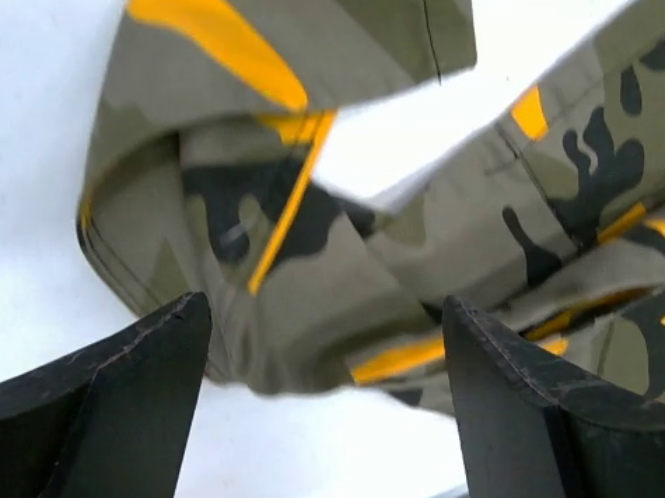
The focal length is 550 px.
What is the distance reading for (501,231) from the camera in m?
0.31

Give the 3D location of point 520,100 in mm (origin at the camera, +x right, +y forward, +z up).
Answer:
(99, 288, 79)

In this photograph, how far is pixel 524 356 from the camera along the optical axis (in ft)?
0.32

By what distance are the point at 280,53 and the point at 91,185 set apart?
105 millimetres

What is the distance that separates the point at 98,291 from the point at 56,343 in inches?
1.50

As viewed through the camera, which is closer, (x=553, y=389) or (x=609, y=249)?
(x=553, y=389)

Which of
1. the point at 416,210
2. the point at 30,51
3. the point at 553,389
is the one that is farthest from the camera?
the point at 416,210

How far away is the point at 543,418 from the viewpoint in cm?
7.3

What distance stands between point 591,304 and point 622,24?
6.15 inches

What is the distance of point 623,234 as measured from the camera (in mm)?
314

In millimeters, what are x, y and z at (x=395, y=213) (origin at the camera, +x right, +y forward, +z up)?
(34, 297, 19)

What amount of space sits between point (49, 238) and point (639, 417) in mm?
277

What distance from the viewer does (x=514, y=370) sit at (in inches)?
3.58

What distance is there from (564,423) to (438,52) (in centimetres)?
23.9

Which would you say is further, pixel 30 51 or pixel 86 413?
pixel 30 51

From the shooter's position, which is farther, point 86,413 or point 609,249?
point 609,249

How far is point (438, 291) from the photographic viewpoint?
0.32 meters

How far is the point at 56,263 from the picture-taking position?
281 millimetres

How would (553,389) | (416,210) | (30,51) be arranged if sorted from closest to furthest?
(553,389) < (30,51) < (416,210)

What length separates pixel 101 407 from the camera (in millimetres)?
87

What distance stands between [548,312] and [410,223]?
3.83 inches

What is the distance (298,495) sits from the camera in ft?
1.15

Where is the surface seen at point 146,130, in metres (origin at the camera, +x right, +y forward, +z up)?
(-0.077, 0.228, 0.049)
